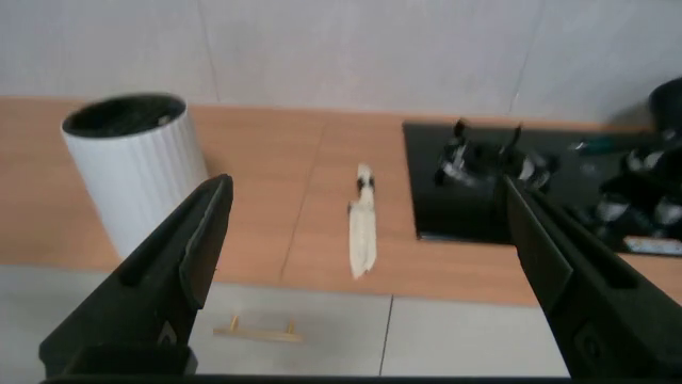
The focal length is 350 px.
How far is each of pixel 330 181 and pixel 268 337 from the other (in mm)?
295

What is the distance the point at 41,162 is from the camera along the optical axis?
712 millimetres

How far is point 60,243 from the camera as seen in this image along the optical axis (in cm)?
53.0

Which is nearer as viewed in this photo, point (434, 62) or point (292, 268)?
point (292, 268)

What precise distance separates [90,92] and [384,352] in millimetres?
1066

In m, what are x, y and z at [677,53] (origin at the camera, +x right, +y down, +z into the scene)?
(0.786, -0.319, 0.797)

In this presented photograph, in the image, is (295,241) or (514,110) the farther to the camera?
(514,110)

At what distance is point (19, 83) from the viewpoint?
101.1 cm

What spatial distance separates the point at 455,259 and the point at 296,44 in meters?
0.643

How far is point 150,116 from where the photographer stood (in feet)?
1.472

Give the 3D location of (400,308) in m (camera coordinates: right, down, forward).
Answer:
(0.087, 0.170, 0.498)

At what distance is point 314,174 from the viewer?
2.221ft

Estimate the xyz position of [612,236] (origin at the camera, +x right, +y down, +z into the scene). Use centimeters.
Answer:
(44.7, 7.4, 56.0)

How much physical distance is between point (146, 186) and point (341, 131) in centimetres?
48.1

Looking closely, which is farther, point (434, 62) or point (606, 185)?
point (434, 62)

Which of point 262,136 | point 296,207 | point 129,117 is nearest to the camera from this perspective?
point 129,117

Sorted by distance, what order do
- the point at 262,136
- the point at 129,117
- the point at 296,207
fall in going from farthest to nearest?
the point at 262,136 → the point at 296,207 → the point at 129,117

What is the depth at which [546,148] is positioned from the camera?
0.744 m

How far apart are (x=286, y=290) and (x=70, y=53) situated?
0.951m

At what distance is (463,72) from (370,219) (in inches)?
20.48

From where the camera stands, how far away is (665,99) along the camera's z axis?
0.731 m

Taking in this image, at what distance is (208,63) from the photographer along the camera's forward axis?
2.985 feet

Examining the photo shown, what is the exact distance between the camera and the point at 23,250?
52.1 cm
